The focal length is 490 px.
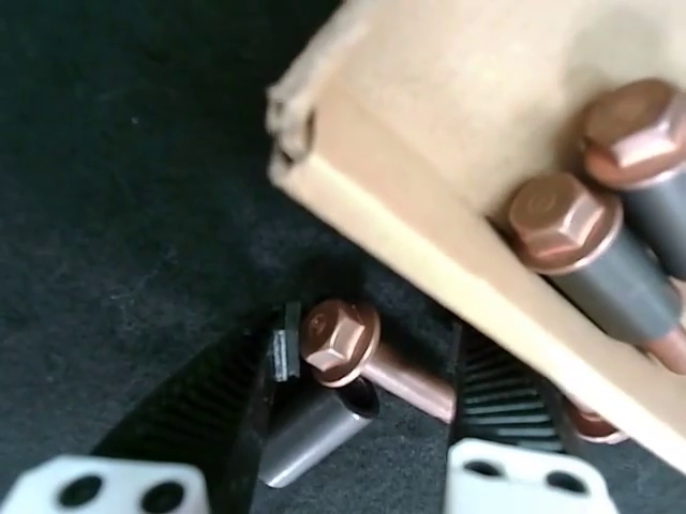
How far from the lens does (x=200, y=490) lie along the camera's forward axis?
0.071 m

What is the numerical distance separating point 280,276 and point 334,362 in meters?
0.026

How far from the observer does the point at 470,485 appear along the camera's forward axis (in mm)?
73

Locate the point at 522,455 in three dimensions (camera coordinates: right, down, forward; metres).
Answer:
(0.030, 0.033, 0.078)

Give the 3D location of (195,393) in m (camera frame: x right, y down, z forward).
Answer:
(-0.025, 0.027, 0.091)

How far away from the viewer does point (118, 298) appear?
12.9cm

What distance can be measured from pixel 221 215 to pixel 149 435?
5.4cm

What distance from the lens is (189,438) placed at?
82 mm

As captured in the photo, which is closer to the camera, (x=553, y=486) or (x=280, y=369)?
(x=553, y=486)

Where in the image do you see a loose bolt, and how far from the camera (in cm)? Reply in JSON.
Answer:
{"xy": [342, 337], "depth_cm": 11.7}

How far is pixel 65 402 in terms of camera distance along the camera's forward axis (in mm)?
148

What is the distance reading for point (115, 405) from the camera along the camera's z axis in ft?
0.484

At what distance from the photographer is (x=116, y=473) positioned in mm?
72

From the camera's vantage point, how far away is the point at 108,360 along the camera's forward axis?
0.139 m

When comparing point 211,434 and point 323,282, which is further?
point 323,282

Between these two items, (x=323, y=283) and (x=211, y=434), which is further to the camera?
(x=323, y=283)

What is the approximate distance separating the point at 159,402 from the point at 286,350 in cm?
3.6

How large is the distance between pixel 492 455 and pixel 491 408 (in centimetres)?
1.1

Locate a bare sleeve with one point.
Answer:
[310,433]
